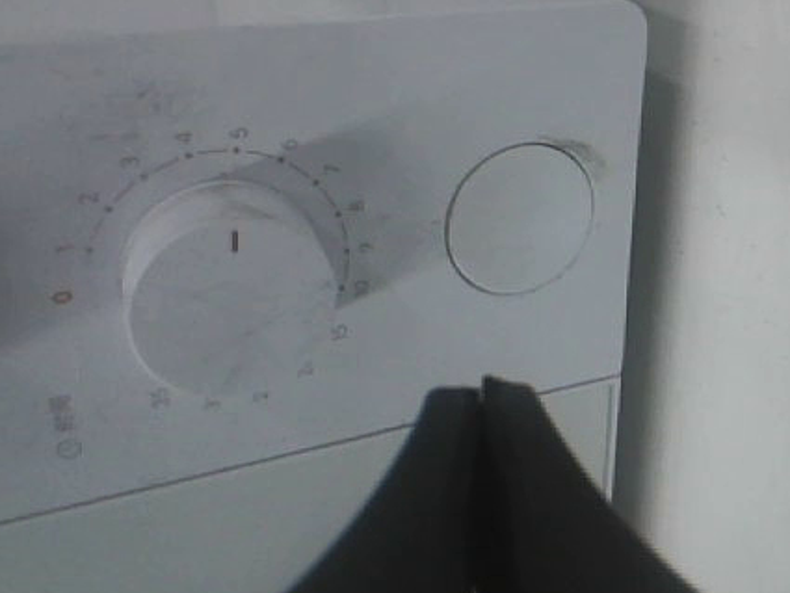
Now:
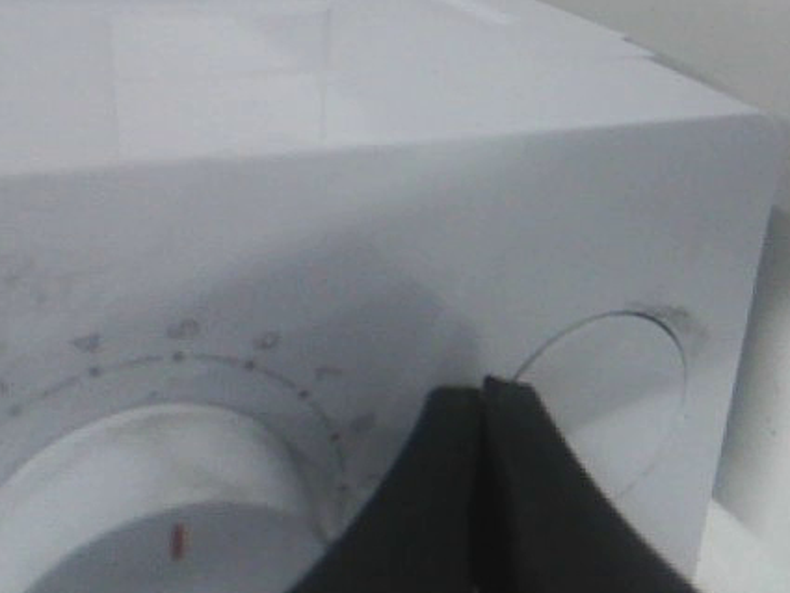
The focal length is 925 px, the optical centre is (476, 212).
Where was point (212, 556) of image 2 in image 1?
[257, 258]
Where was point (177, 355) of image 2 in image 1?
[236, 149]
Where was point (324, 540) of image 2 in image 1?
[325, 258]
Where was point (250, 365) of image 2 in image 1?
[280, 159]
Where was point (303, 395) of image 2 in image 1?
[316, 182]
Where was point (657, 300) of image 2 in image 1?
[563, 136]
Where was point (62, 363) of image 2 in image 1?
[169, 149]
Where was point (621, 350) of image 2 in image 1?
[539, 171]
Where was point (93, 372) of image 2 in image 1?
[187, 156]
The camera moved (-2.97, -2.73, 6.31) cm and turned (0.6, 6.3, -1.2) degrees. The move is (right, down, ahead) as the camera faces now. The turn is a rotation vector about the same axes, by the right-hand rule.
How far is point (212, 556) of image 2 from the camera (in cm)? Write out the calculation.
Match in image 1: (257, 258)
Lens distortion: small
Without the rotation = (257, 258) rotated by (-0.6, -6.3, 1.2) degrees = (145, 264)
Disparity in y = 264 - 556 = -292 px
Pixels from centre = 264 - 212 = 52 px
Depth = (focal length * move down - pixels from centre * move ahead) / disparity = (925 * (-2.73) - 52 * 6.31) / (-292) = (-2525.25 - 328.12) / (-292) = -2853.37 / (-292) = 9.8 cm
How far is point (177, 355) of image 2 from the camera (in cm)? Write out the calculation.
Match in image 1: (236, 149)
Lens distortion: small
Without the rotation = (236, 149) rotated by (-0.6, -6.3, 1.2) degrees = (125, 150)
Disparity in y = 150 - 355 = -205 px
Pixels from centre = 150 - 212 = -62 px
Depth = (focal length * move down - pixels from centre * move ahead) / disparity = (925 * (-2.73) - (-62) * 6.31) / (-205) = (-2525.25 - (-391.22)) / (-205) = -2134.03 / (-205) = 10.4 cm
